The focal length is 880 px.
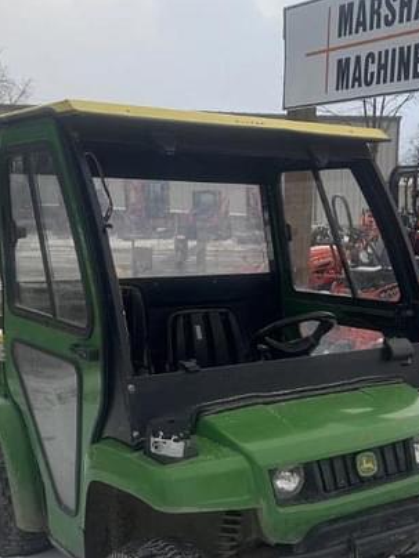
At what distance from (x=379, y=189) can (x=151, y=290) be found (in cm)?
108

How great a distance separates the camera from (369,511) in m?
2.89

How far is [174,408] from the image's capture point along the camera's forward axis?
2960mm

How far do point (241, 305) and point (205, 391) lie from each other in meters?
1.29

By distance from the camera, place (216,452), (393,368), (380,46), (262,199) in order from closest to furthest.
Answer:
(216,452) < (393,368) < (262,199) < (380,46)

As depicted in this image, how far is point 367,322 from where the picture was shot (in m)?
3.85

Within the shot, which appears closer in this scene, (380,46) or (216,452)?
(216,452)

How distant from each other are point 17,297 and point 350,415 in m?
1.53

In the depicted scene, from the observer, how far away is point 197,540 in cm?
312

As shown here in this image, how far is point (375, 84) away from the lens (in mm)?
5289

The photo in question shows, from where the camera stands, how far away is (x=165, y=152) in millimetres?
3129

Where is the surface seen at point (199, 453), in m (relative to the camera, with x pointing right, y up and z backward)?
(-0.03, -0.55, -2.74)

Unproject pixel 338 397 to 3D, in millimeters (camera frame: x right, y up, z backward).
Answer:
(467, -429, -3154)

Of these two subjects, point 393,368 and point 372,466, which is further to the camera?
point 393,368

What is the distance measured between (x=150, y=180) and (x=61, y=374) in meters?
0.95

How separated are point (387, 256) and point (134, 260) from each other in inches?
42.2

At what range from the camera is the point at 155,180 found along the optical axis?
12.6ft

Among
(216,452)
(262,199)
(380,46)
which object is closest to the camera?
(216,452)

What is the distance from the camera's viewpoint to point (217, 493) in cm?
264

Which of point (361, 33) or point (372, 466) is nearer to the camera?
point (372, 466)

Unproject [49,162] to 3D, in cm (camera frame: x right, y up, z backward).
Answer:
(-56, 40, -323)

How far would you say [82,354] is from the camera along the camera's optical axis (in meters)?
3.12

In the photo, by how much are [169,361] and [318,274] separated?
0.86 meters
